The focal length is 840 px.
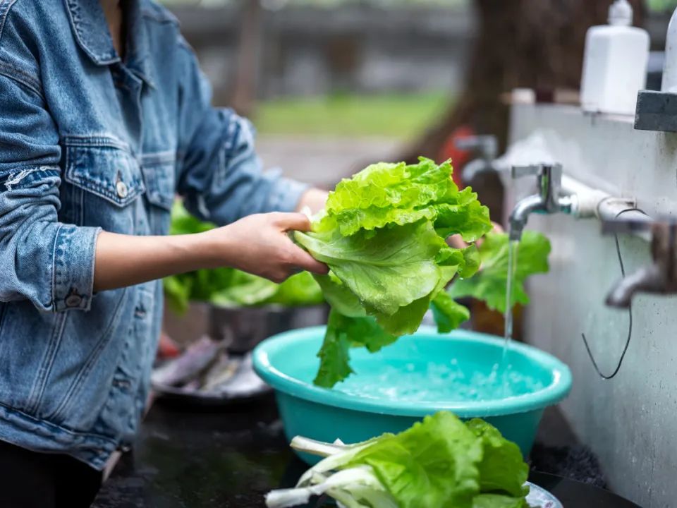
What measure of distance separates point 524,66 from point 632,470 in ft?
15.5

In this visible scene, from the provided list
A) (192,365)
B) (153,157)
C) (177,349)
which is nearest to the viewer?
(153,157)

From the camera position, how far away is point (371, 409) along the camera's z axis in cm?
194

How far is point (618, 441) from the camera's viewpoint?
218cm

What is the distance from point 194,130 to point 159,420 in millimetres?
939

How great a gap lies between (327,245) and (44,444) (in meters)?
0.91

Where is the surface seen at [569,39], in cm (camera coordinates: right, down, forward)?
(164, -152, 599)

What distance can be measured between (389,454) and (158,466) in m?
0.88

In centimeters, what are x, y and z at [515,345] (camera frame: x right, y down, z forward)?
(51, 26, 244)

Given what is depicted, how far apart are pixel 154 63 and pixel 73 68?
50 centimetres

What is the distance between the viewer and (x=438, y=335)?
101 inches

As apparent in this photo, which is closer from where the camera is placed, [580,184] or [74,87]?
[74,87]

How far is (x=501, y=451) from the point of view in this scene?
158 centimetres

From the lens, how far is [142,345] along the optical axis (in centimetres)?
234

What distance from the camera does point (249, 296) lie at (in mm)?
3820

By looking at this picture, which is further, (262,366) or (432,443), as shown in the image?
(262,366)

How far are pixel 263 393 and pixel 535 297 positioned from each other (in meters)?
1.26

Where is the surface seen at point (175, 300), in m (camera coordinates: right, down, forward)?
(-0.76, 0.22, 3.90)

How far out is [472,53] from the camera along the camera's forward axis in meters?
7.26

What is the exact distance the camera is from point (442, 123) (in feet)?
24.5

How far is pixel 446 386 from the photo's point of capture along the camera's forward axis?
2355 millimetres

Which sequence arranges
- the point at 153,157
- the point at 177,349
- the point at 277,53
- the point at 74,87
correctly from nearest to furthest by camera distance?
the point at 74,87 < the point at 153,157 < the point at 177,349 < the point at 277,53

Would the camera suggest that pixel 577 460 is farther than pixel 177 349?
No
